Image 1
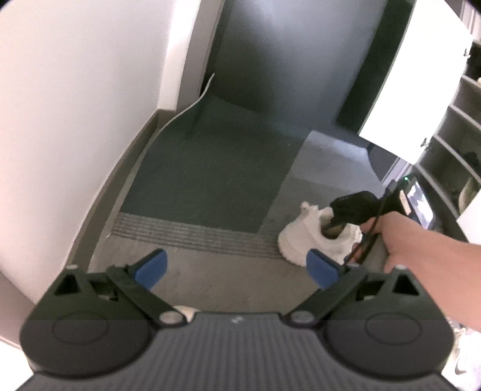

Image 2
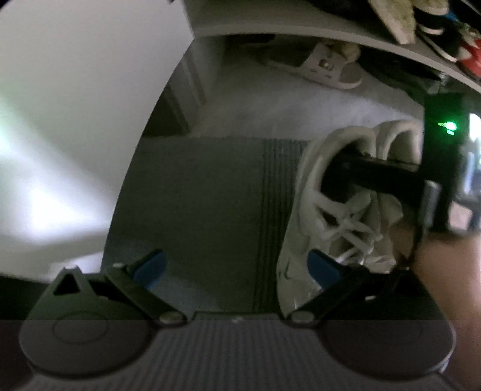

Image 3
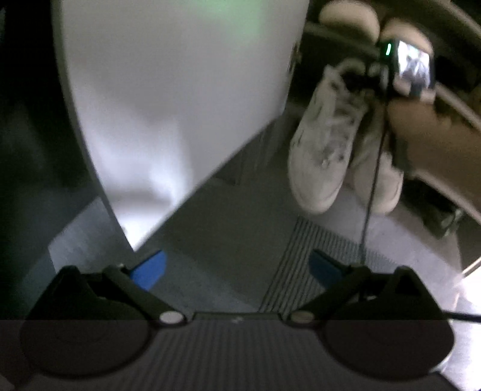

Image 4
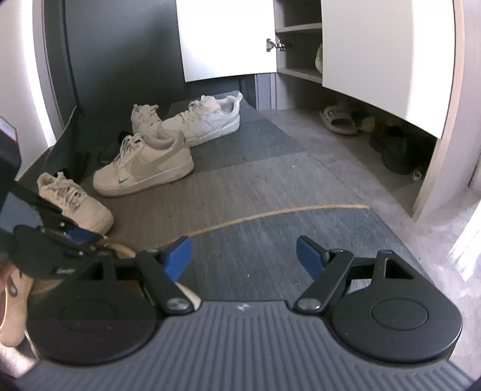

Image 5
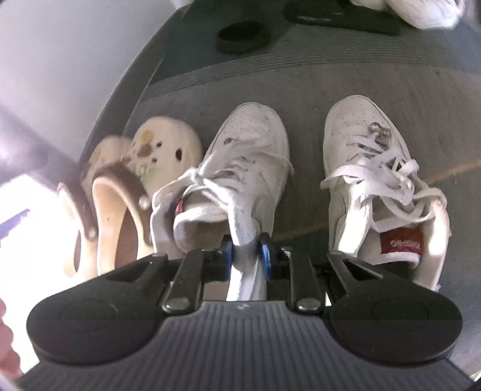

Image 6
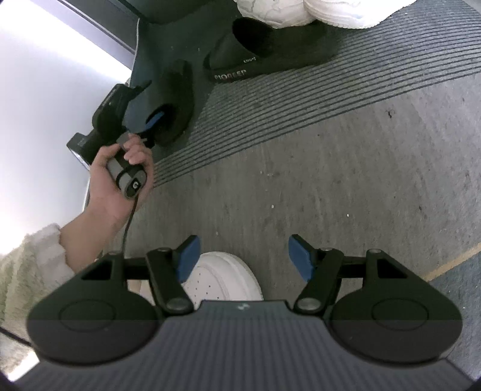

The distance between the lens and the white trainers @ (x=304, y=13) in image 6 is 12 inches.
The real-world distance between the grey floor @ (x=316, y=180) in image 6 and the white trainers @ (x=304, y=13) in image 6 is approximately 12 inches.
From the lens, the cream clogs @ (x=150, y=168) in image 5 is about 10 inches away.
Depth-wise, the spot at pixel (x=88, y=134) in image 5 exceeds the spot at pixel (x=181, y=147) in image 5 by 4 inches.
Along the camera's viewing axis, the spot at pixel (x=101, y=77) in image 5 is 15 inches out.
